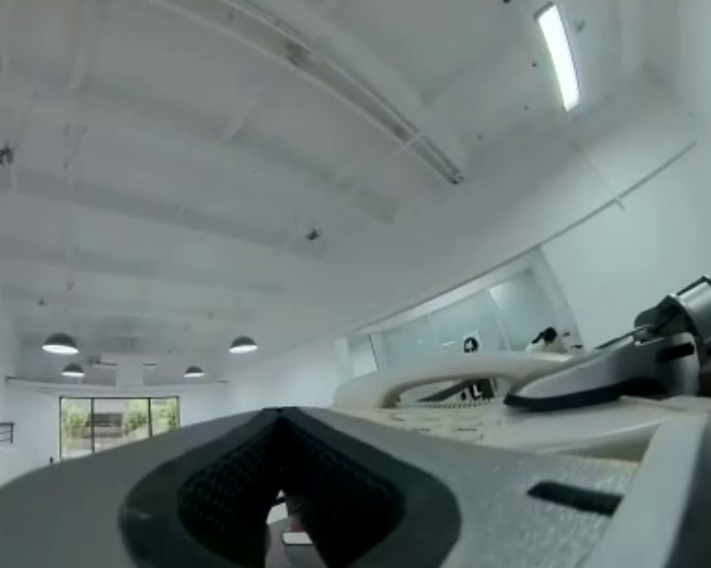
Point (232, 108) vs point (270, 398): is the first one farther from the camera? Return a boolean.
False
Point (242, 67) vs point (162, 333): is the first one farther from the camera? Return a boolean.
False
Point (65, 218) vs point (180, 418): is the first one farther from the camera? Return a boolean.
False
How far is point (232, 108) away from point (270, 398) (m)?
6.10 m.
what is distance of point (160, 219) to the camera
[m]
2.97 m.
